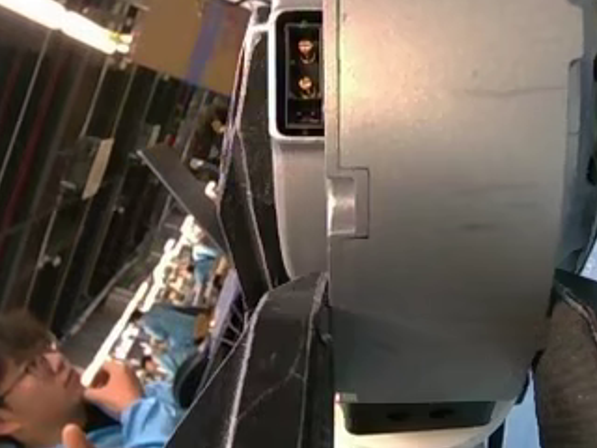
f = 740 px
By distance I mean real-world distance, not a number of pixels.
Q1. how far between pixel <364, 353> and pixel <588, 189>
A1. Approximately 1.4 inches.

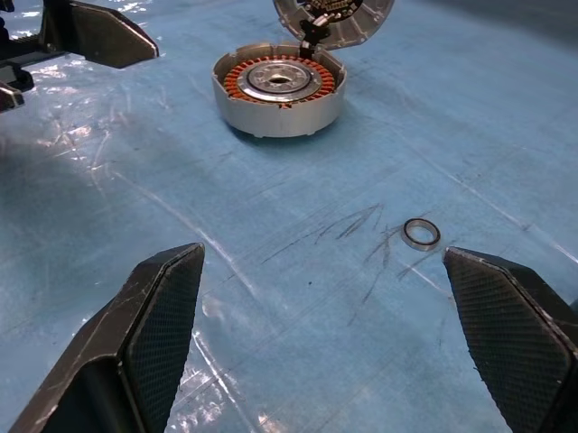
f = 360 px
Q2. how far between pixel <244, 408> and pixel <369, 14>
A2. Approximately 10.6 inches.

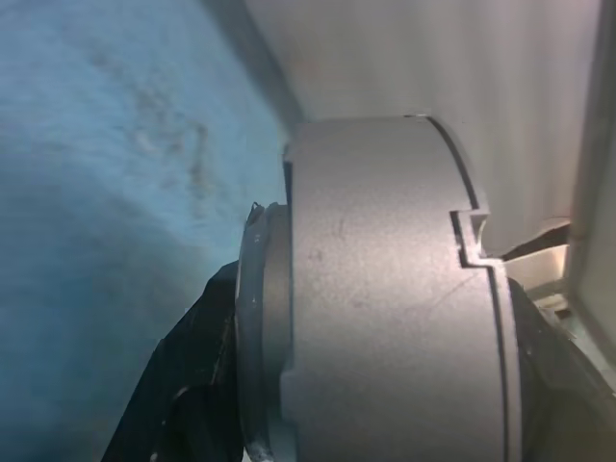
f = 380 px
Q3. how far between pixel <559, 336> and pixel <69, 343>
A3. Approximately 5.0 inches.

